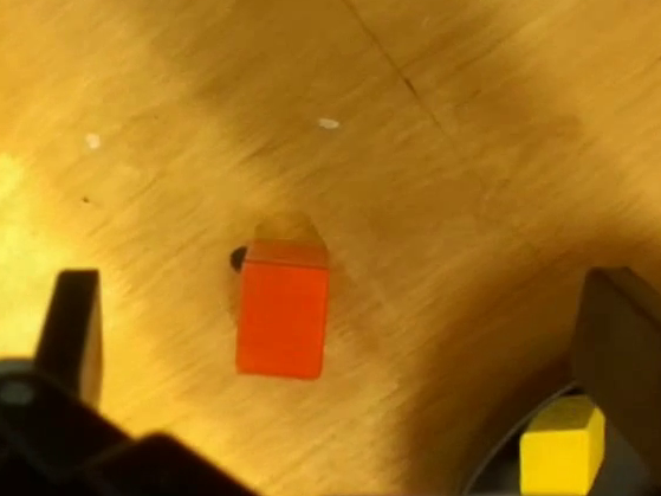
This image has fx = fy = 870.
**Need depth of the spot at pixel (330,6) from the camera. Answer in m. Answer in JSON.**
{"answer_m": 0.293}

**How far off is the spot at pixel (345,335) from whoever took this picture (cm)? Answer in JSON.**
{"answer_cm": 30.9}

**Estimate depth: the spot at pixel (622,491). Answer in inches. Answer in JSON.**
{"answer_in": 12.4}

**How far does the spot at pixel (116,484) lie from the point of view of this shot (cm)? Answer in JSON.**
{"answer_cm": 8.7}

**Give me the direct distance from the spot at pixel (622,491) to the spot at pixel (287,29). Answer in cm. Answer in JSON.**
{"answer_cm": 19.3}

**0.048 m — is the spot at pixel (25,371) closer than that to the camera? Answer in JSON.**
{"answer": false}

